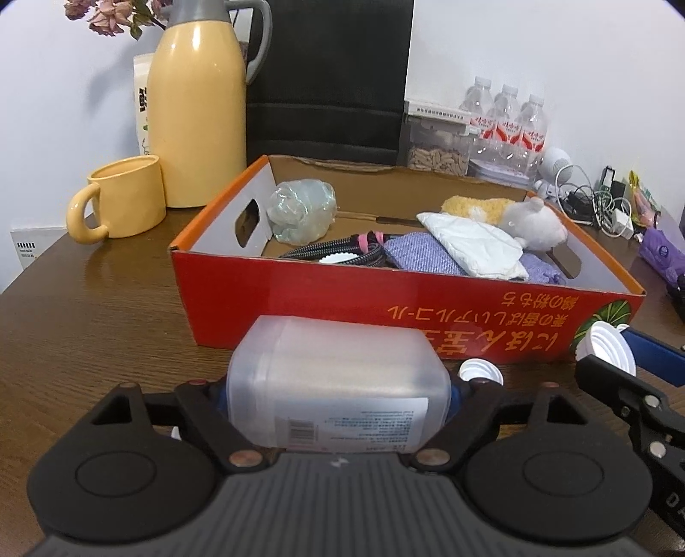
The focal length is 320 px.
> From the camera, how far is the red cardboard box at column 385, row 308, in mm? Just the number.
164
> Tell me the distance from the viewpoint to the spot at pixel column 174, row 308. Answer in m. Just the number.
0.220
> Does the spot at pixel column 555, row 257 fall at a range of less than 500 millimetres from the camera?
yes
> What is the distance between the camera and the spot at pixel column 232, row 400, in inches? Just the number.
4.0
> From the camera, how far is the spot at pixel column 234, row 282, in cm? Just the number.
15.7
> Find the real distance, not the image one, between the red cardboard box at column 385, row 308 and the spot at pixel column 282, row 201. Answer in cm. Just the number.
16.8
